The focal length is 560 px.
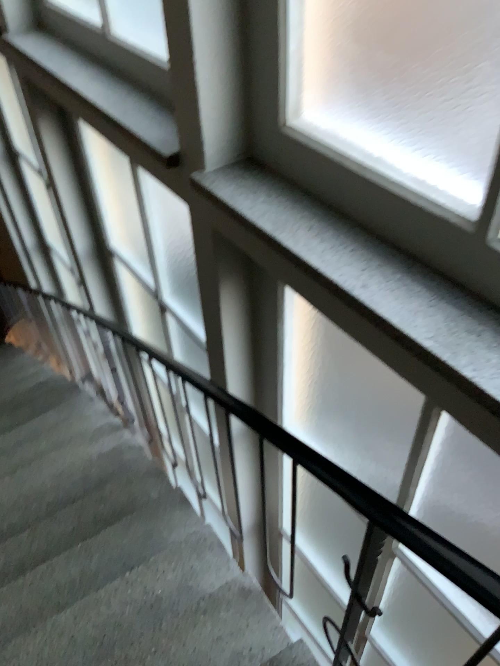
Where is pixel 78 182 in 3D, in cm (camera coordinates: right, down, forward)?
(-94, -79, 306)

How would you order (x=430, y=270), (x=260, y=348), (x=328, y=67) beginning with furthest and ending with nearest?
(x=260, y=348), (x=328, y=67), (x=430, y=270)

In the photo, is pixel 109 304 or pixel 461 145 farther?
pixel 109 304

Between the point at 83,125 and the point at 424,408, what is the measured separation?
228 centimetres

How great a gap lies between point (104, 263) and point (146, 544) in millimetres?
1799

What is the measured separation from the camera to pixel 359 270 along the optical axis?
3.87 ft

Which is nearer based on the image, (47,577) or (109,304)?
(47,577)

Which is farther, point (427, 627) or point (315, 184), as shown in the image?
point (427, 627)

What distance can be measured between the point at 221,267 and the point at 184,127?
0.45m

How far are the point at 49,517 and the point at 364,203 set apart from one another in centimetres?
222

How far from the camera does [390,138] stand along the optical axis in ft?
3.95

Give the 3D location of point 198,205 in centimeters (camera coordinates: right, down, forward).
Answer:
(-16, -37, 171)

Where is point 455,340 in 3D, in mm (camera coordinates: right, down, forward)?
(381, 27, 1026)

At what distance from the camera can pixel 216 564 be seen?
206 centimetres

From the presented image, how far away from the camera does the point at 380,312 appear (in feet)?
3.65

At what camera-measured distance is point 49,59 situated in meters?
2.30

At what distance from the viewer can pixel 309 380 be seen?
2076 mm

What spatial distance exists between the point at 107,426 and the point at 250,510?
3.89 ft

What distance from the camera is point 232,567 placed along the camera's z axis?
2064 millimetres

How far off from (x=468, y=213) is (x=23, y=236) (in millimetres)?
4377

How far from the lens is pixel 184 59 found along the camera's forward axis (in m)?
1.39

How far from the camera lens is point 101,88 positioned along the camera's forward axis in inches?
79.0

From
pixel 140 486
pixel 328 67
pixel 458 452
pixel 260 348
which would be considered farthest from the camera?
pixel 140 486
